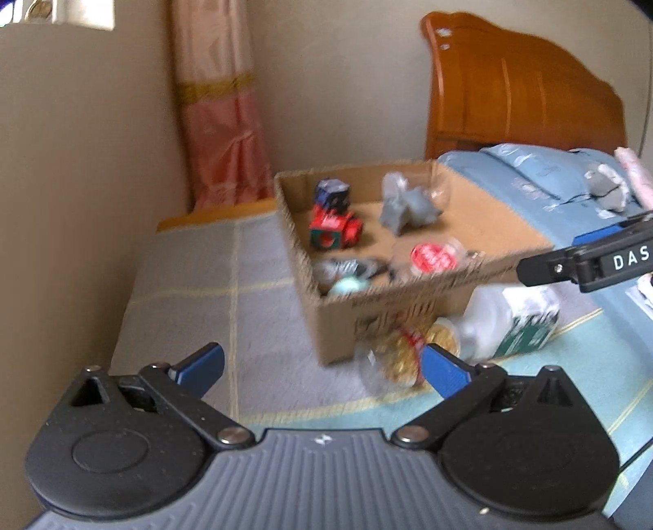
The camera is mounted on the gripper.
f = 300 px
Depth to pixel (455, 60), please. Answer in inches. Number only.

34.6

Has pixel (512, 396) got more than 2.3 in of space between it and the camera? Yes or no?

Yes.

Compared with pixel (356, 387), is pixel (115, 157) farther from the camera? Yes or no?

Yes.

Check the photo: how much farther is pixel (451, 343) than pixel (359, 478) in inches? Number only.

6.5

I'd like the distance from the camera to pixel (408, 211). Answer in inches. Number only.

13.7

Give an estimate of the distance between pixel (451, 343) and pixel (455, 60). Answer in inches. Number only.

46.4

